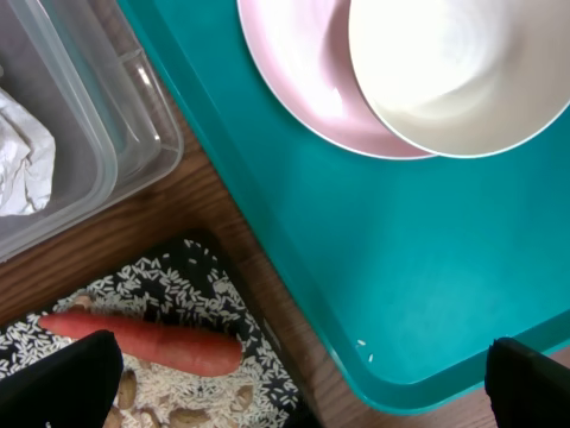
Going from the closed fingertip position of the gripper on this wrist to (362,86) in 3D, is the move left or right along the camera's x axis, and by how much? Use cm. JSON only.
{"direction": "right", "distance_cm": 4.1}

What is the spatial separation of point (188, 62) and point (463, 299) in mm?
239

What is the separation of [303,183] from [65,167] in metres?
0.15

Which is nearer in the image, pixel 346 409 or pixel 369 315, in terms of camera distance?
pixel 369 315

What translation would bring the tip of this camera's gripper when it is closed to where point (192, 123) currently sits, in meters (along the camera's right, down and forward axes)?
(-0.057, -0.086, 0.131)

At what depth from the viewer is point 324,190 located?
24.9cm

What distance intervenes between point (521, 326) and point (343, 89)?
0.693 feet

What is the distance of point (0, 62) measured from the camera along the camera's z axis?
0.23 metres

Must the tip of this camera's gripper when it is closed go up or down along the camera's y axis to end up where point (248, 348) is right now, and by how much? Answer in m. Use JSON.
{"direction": "down", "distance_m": 0.062}

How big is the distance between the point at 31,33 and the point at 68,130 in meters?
0.06

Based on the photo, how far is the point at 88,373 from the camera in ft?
0.27

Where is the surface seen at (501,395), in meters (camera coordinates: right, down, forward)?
(0.050, 0.042, 0.086)

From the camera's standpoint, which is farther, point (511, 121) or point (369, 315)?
point (369, 315)

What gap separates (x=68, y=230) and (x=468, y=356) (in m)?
0.29

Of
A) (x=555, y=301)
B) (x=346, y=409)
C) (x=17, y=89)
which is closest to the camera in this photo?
(x=17, y=89)

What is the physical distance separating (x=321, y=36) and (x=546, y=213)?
18.8cm

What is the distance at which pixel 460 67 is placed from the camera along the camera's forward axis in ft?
0.73

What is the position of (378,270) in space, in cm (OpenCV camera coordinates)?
(6.4, 3.9, 26.2)

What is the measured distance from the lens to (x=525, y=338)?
0.27 m

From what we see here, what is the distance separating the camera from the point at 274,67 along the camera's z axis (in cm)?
22.1

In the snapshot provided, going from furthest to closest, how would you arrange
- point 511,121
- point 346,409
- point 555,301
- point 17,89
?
point 346,409 > point 555,301 > point 17,89 > point 511,121

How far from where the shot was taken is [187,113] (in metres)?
0.22

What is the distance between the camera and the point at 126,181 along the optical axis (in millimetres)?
243

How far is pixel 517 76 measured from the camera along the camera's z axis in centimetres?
21.3

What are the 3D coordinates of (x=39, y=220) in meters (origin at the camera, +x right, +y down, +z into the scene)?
(-0.155, 0.004, 0.251)

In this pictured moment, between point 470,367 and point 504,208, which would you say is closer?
point 504,208

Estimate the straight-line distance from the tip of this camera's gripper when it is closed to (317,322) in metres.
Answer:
0.17
